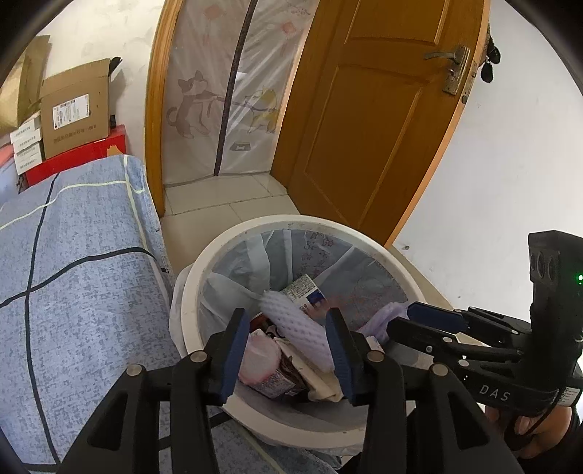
Is the spot at pixel (266, 85) or is the white bin located at (204, 263) the farther one from the camera? Answer: spot at pixel (266, 85)
How far are the spot at pixel (226, 100) and the white bin located at (204, 263) from each other? I need it in metres. Roughly is fine. Answer: 1.18
What's the z-distance of the spot at pixel (117, 315) from the camera? I need it in metres. Roughly is fine. Answer: 0.13
What depth would a depth sensor at the camera report for the spot at pixel (392, 307)? I need it in metres. Roughly is fine. Answer: 0.22
Distance between the spot at pixel (266, 85) and the spot at pixel (400, 132) please
I need it in metres. Roughly is fine. Answer: 0.89
